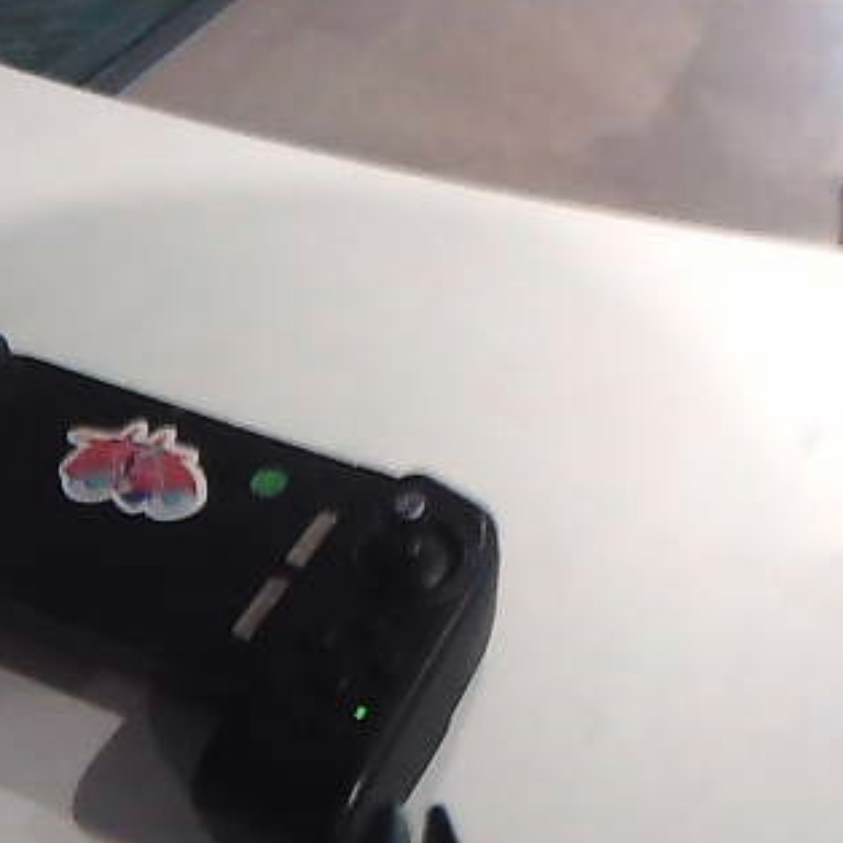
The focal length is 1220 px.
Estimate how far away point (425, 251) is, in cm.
48.2
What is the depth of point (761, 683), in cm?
33.1
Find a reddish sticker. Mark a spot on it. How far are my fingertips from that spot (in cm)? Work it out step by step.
Where the fingertips would meet: at (408, 823), depth: about 9.6 cm
Reddish sticker: at (146, 471), depth: about 34.8 cm
Forward = object depth - fingertip depth = 34.8 - 9.6 = 25.2 cm
Right of the fingertips: about -9.8 cm
Down from the fingertips: about -0.2 cm
Distance = sqrt(forward^2 + right^2 + down^2) = sqrt(25.2^2 + (-9.8)^2 + (-0.2)^2) = 27.0 cm
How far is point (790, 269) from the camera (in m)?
0.48
